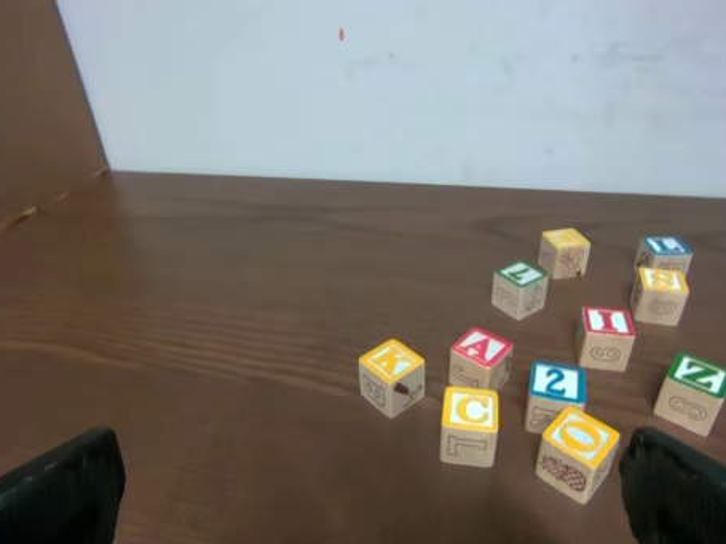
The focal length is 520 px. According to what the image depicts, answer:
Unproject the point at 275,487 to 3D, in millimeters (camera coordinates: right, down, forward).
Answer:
(-48, 117, 281)

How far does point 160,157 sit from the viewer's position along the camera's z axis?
699 mm

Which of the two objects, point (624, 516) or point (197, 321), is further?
point (197, 321)

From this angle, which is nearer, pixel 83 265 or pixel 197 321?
pixel 197 321

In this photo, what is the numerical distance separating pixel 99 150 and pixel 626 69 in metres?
0.654

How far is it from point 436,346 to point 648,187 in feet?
1.174

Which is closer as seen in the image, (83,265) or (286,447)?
(286,447)

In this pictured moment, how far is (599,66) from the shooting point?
1.693 feet

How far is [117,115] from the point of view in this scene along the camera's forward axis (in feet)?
2.232

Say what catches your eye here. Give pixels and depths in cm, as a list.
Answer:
- white wall (493, 67): 54.0 cm

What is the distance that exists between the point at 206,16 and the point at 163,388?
43.9cm

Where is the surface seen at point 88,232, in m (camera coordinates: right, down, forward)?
(-0.299, -0.043, 0.565)

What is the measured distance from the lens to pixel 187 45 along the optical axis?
60.9 cm

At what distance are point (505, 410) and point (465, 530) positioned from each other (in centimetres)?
8.5

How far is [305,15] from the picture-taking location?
0.559 metres

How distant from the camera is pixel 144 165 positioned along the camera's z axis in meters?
0.711

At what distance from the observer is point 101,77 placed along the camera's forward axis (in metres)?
0.657

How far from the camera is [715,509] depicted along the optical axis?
0.070 meters
